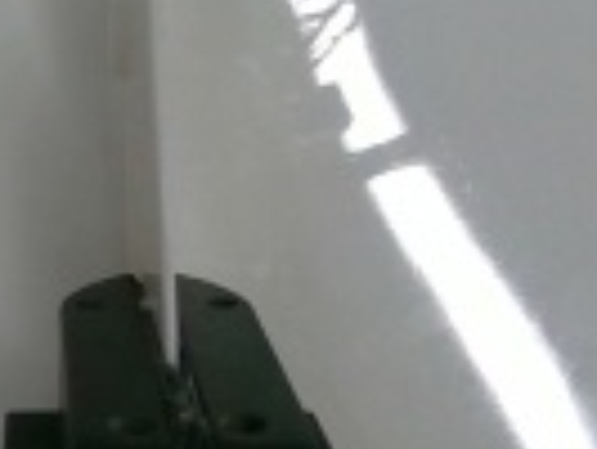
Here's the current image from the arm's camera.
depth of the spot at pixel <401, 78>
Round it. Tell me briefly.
It's about 8 inches away.
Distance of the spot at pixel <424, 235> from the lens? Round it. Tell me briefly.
That's 8 inches.
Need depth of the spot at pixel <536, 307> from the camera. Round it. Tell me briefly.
The spot at pixel <536, 307> sits about 8 inches away.
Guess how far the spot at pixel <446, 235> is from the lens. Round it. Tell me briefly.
That's 8 inches.
